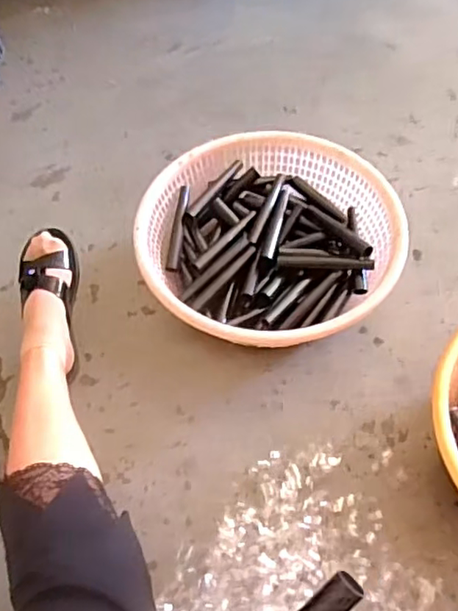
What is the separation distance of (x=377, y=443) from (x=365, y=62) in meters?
0.836

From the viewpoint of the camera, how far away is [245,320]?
900 millimetres

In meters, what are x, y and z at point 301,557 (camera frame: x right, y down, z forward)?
(0.089, 0.310, 0.692)

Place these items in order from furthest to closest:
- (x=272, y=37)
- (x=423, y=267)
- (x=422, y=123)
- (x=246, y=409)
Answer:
(x=272, y=37)
(x=422, y=123)
(x=423, y=267)
(x=246, y=409)

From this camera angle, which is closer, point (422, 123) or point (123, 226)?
point (123, 226)

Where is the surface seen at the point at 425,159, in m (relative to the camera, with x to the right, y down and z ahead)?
(0.372, -0.274, 1.146)

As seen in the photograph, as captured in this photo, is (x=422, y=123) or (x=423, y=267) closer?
(x=423, y=267)

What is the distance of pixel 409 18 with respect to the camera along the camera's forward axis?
4.405 ft

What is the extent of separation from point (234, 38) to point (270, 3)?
14.9cm

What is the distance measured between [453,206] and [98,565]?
34.16 inches

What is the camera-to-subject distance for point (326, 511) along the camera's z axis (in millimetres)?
767

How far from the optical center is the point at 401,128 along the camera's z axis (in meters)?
1.190

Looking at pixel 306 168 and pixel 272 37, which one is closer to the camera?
pixel 306 168

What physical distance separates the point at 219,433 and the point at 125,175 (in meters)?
0.556

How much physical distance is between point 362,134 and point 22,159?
2.192 feet

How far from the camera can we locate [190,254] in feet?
3.186

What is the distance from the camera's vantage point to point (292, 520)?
2.457ft

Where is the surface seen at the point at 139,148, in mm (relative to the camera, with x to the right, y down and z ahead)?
(-176, -305, 1176)

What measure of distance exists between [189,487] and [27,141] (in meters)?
0.782

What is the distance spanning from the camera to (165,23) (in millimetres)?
1379

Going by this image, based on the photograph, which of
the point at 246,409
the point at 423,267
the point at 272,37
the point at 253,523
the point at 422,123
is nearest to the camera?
the point at 253,523

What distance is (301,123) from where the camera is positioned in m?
1.226

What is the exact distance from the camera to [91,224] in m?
1.074
